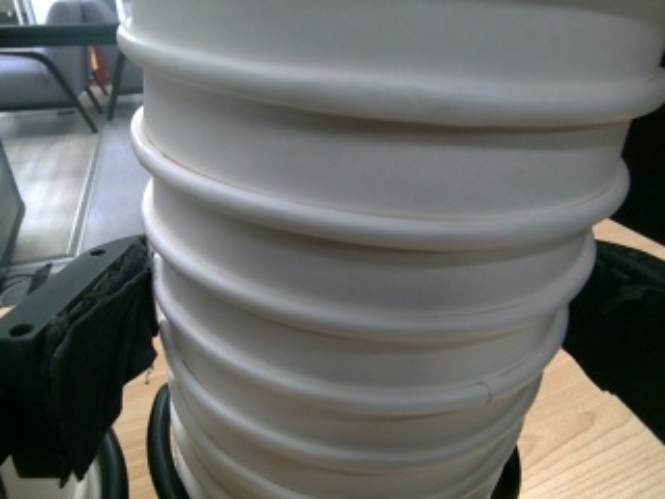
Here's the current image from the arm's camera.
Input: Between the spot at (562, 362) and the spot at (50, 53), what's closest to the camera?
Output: the spot at (562, 362)
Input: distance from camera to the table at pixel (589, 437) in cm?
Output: 27.9 centimeters
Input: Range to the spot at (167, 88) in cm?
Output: 5.2 centimeters
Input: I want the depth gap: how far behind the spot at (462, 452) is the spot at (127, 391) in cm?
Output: 22.3 centimeters
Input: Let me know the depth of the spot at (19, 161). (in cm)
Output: 239.8 centimeters
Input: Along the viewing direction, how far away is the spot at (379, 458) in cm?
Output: 6.4 centimeters
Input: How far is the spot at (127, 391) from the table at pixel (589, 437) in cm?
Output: 29.1 centimeters
